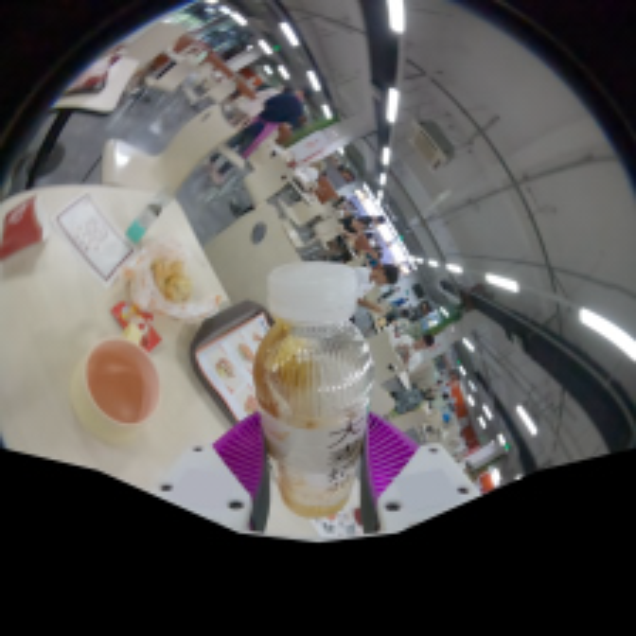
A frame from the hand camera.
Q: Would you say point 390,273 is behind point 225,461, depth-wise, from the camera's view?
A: Yep
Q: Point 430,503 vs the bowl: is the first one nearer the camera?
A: Yep
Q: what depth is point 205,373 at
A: 14.1 inches
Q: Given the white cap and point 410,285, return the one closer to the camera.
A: The white cap
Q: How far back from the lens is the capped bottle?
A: 3.5 inches
